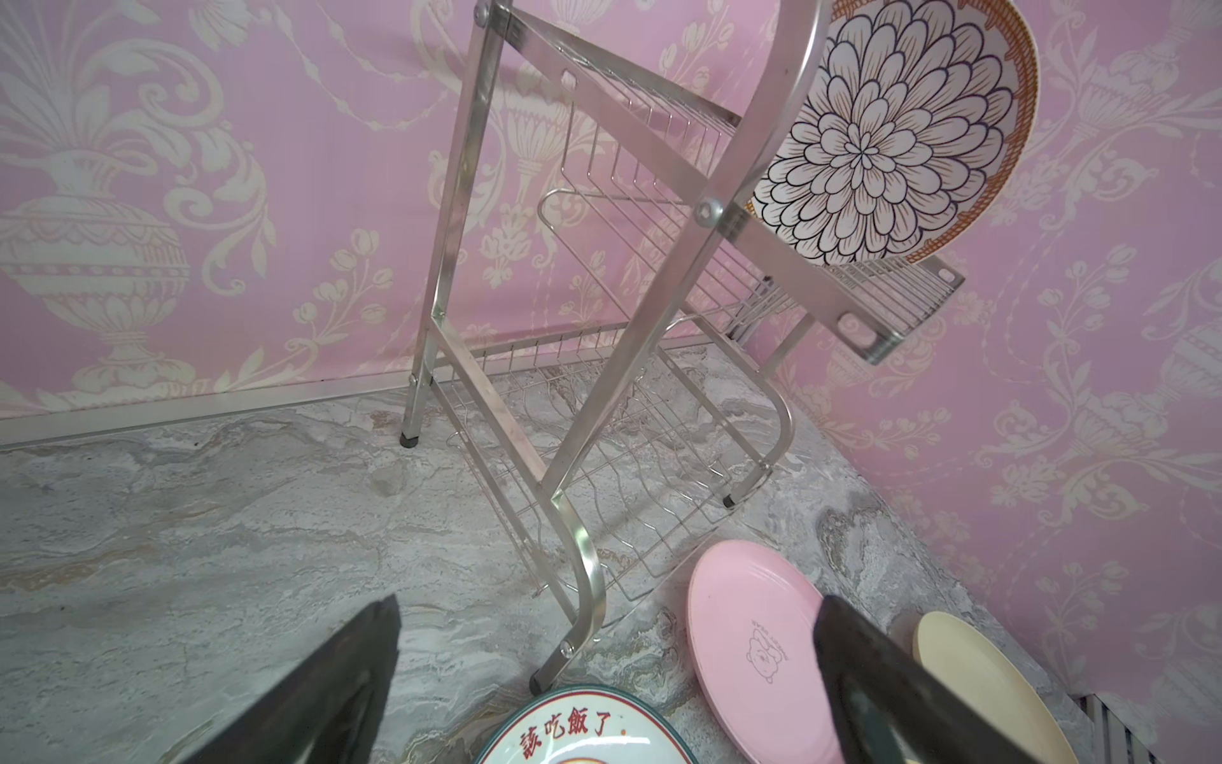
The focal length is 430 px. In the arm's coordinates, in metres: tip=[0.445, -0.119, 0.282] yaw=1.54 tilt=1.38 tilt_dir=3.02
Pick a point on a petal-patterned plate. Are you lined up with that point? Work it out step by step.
Petal-patterned plate: at (901, 147)
Spot straight below the gripper: below the picture
Offset right in the picture ≈ 0.212 m
Offset up in the picture ≈ 0.330 m
Picture right, in the arm's axes = (cos(yaw), sin(yaw)) = (cos(1.54), sin(1.54)) = (0.031, 1.000)
Picture up, in the arm's axes = (-sin(yaw), cos(yaw)) = (-1.000, 0.031)
Move = offset right × picture right + offset up × picture up = 0.212 × (0.031, 1.000) + 0.330 × (-1.000, 0.031) = (-0.323, 0.222) m
Target = tip + move = (0.445, -0.119) + (-0.323, 0.222) = (0.122, 0.103) m
Length of the move = √((-0.323)² + 0.222²) = 0.392 m
Lined up (within 0.02 m)? 0.392 ≥ 0.02, so no
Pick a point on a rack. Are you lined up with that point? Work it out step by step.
Rack: at (587, 423)
Spot straight below the gripper: below the picture
Offset right in the picture ≈ 0.016 m
Offset up in the picture ≈ 0.116 m
Picture right, in the arm's axes = (cos(yaw), sin(yaw)) = (cos(1.54), sin(1.54)) = (0.031, 1.000)
Picture up, in the arm's axes = (-sin(yaw), cos(yaw)) = (-1.000, 0.031)
Move = offset right × picture right + offset up × picture up = 0.016 × (0.031, 1.000) + 0.116 × (-1.000, 0.031) = (-0.116, 0.020) m
Target = tip + move = (0.445, -0.119) + (-0.116, 0.020) = (0.329, -0.099) m
Length of the move = √((-0.116)² + 0.020²) = 0.118 m
Lined up (within 0.02 m)? 0.118 ≥ 0.02, so no
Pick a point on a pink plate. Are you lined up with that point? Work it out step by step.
Pink plate: at (753, 603)
Spot straight below the gripper: below the picture
Offset right in the picture ≈ 0.297 m
Offset up in the picture ≈ 0.169 m
Picture right, in the arm's axes = (cos(yaw), sin(yaw)) = (cos(1.54), sin(1.54)) = (0.031, 1.000)
Picture up, in the arm's axes = (-sin(yaw), cos(yaw)) = (-1.000, 0.031)
Move = offset right × picture right + offset up × picture up = 0.297 × (0.031, 1.000) + 0.169 × (-1.000, 0.031) = (-0.160, 0.302) m
Target = tip + move = (0.445, -0.119) + (-0.160, 0.302) = (0.285, 0.183) m
Length of the move = √((-0.160)² + 0.302²) = 0.342 m
Lined up (within 0.02 m)? 0.342 ≥ 0.02, so no
